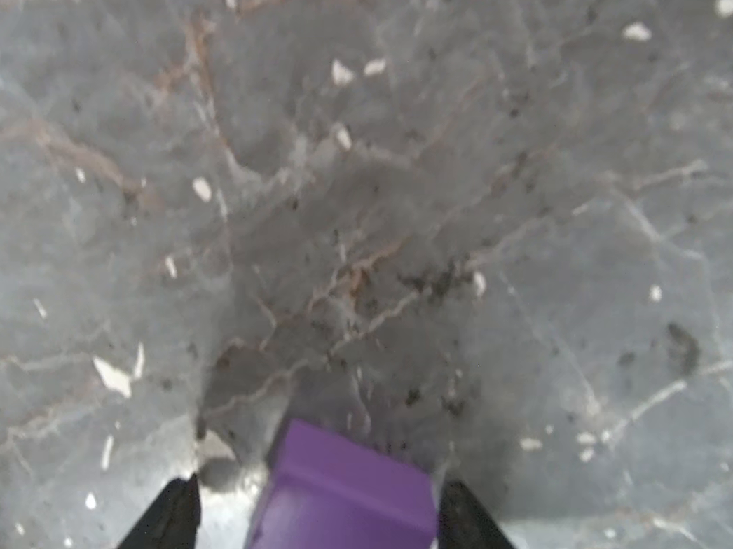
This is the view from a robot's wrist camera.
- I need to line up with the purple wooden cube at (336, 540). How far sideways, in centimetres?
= 0.4 right
